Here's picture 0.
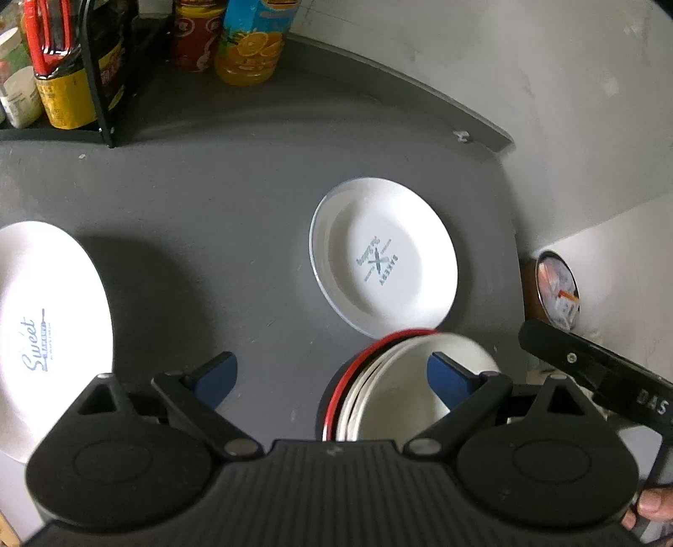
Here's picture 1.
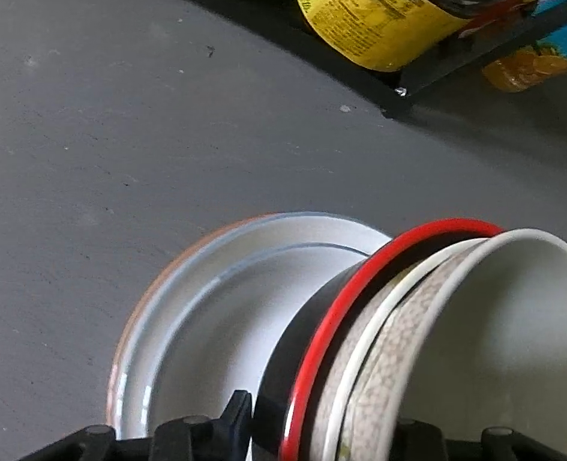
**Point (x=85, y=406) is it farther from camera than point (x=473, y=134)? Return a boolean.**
False

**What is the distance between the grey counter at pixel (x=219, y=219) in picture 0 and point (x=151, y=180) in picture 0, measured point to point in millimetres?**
83

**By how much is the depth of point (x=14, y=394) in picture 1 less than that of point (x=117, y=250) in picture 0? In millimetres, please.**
62

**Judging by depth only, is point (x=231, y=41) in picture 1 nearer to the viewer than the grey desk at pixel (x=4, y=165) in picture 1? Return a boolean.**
False

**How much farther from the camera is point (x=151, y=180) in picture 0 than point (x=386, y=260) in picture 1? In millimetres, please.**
136

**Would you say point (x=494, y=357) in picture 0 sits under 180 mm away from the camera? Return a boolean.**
False

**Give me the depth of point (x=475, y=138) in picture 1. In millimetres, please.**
360

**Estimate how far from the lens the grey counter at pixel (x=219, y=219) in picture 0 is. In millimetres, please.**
276

